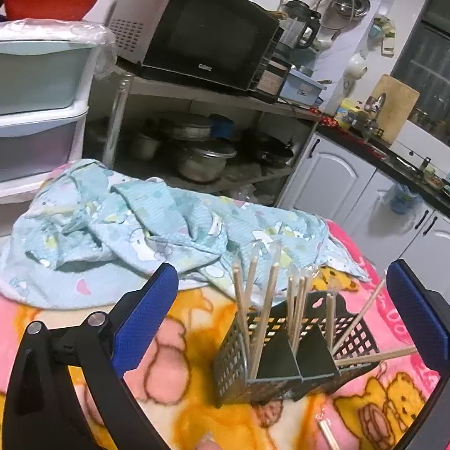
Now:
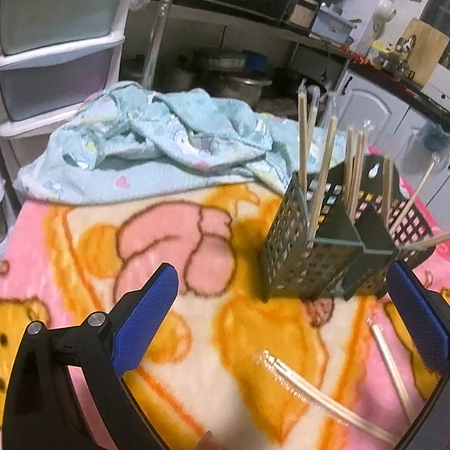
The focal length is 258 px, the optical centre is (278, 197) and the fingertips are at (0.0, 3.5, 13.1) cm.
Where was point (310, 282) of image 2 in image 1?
[258, 395]
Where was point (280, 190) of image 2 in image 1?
[233, 295]
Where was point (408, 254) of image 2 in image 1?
[352, 368]
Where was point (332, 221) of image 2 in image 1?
[274, 351]
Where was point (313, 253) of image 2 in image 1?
[255, 385]
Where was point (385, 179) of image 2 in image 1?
[329, 308]
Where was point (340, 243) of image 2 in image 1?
[278, 379]
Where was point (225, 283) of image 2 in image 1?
[181, 393]
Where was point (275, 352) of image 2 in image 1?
out of view
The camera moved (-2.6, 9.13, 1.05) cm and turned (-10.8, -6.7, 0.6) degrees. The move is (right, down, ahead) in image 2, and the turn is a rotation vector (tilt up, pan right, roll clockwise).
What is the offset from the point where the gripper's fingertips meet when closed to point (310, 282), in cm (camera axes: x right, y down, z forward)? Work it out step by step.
Same point in image 1: (258, 395)
Lens distortion: too large to triangulate
Depth ≈ 25.2 cm
Right of the camera ≈ 3.3 cm
Down from the camera ≈ 8.7 cm
From the fingertips = (right, down, depth) - fingertips = (3.3, 8.7, 25.2) - (0.0, 3.5, 13.1) = (3.3, 5.2, 12.1) cm
Between the fingers? no
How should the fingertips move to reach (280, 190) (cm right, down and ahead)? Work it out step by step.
Same point in image 1: (233, 295)
Lens distortion: too large to triangulate
Depth ≈ 39.4 cm
Right of the camera = (x - centre x) × depth / focal length = (280 - 278) × 39.4 / 258 = 0.3 cm
Down from the camera = (y - centre y) × depth / focal length = (190 - 197) × 39.4 / 258 = -1.1 cm
From the fingertips = (right, down, depth) - fingertips = (0.3, -1.1, 39.4) - (0.0, 3.5, 13.1) = (0.3, -4.6, 26.3) cm
Between the fingers? no
